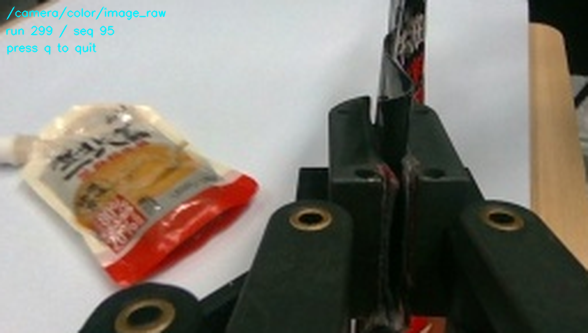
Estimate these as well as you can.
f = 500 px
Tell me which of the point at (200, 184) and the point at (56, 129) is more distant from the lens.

The point at (56, 129)

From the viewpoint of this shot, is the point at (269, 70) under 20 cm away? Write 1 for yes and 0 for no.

0

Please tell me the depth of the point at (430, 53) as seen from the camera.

42.1 cm

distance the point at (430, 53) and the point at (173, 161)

24.1 cm

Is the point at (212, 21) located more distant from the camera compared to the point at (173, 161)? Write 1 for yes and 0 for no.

1

